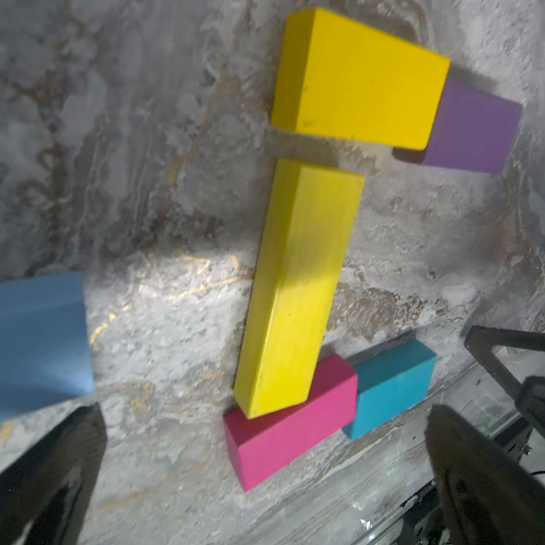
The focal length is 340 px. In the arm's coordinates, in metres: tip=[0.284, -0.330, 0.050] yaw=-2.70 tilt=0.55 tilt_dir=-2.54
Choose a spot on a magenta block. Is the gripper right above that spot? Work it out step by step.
Magenta block: at (291, 423)
Going straight down, the gripper lands at: (212, 346)
Offset right in the picture: about 0.026 m
Offset up in the picture: about -0.038 m
Picture right, in the arm's axes = (cos(yaw), sin(yaw)) = (cos(-2.70), sin(-2.70)) = (-0.904, -0.427)
Picture up, in the arm's axes = (-sin(yaw), cos(yaw)) = (0.427, -0.904)
Move = offset right * picture right + offset up * picture up = 0.026 * (-0.904, -0.427) + (-0.038) * (0.427, -0.904) = (-0.040, 0.023) m
Target = tip + move = (0.284, -0.330) + (-0.040, 0.023) = (0.244, -0.307) m
Length of the move = sqrt((-0.040)^2 + 0.023^2) = 0.046 m
Lined up (within 0.02 m)? 0.046 >= 0.02, so no
